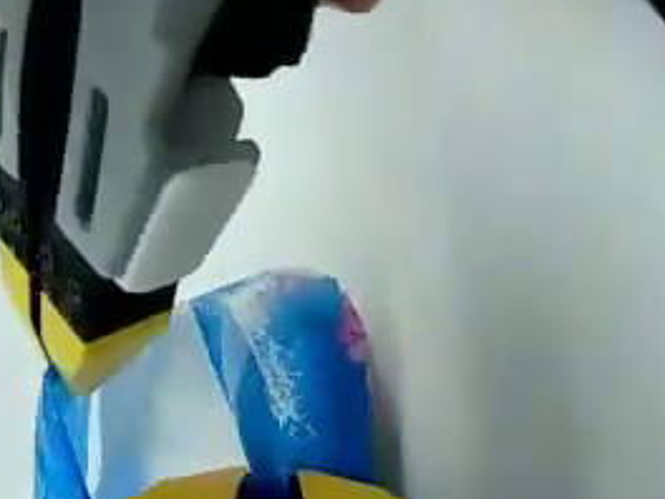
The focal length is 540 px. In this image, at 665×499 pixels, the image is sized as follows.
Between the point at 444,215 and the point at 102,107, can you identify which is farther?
the point at 444,215

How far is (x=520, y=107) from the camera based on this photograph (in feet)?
0.873

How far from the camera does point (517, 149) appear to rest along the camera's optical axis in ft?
0.817

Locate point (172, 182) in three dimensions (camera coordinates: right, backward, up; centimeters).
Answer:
(-2.4, -7.7, 1.0)

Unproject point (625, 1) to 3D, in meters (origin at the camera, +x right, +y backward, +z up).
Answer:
(0.224, -0.320, 0.179)

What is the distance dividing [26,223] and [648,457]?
0.207 m

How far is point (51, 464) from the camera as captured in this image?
12.4cm

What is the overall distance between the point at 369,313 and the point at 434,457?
6.3cm

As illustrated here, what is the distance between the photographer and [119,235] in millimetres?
83

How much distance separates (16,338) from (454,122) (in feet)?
0.817

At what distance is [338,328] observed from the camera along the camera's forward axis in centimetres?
15.2

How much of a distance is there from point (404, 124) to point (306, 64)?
8.8 centimetres

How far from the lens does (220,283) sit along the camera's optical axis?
22.9 centimetres

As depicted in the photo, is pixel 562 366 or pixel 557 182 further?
pixel 557 182

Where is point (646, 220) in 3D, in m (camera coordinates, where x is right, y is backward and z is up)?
(0.144, -0.212, 0.012)

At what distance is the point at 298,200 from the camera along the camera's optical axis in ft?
0.821

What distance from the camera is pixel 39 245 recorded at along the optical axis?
11.1 cm

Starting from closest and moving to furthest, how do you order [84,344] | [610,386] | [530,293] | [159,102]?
[159,102] → [84,344] → [610,386] → [530,293]

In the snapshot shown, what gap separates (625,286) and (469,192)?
0.083m

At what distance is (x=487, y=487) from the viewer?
16.3 centimetres

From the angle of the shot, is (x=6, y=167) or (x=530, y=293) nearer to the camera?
(x=6, y=167)

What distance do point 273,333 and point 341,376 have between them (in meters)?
0.022

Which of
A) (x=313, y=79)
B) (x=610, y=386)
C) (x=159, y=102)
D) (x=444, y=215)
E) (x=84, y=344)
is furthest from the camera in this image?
(x=313, y=79)
